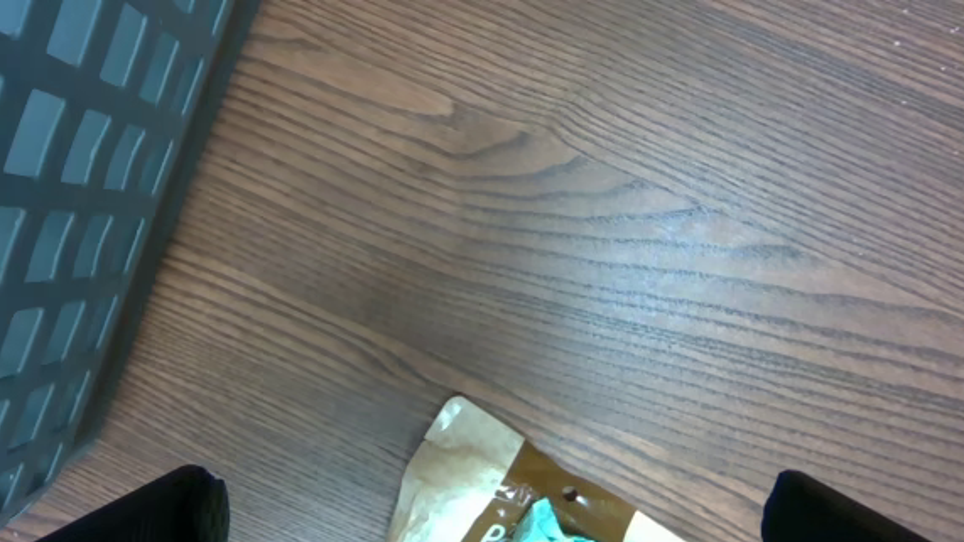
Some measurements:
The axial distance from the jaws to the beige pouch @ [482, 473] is 0.133 metres.
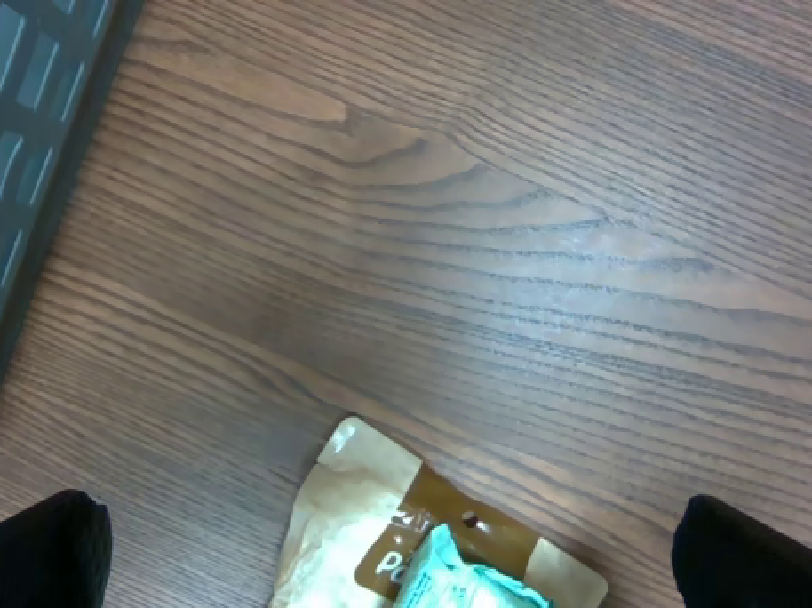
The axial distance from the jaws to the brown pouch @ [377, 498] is 0.131 metres.
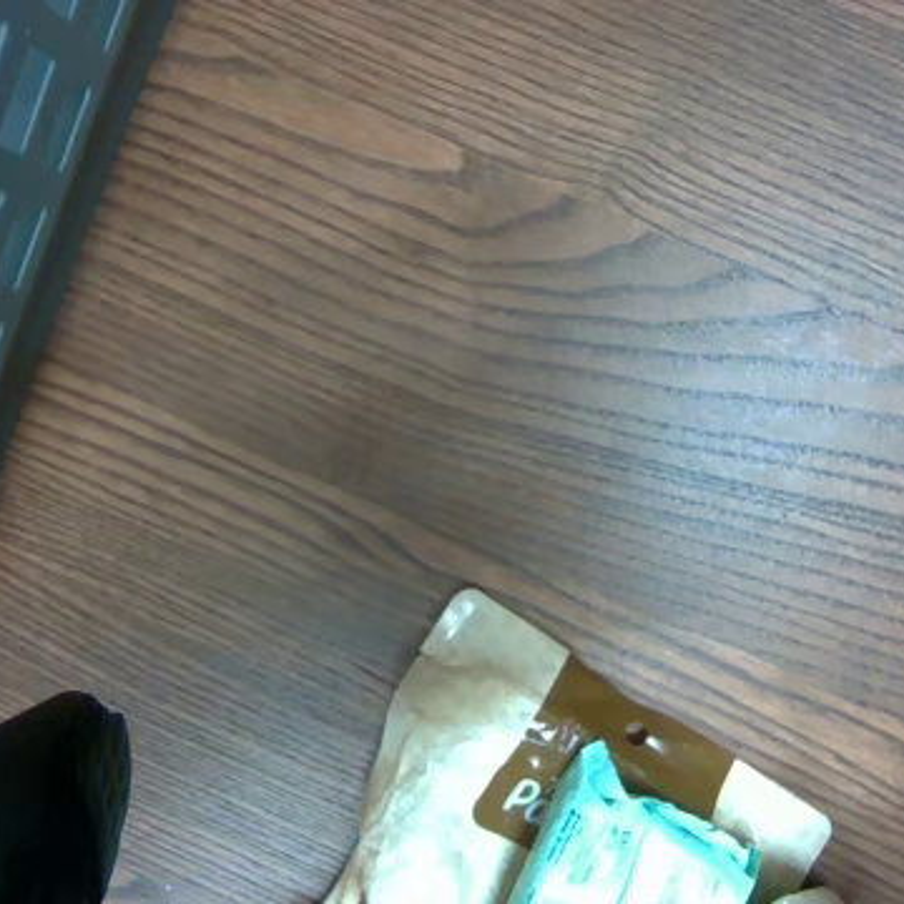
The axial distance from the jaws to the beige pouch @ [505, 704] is 0.133 metres.
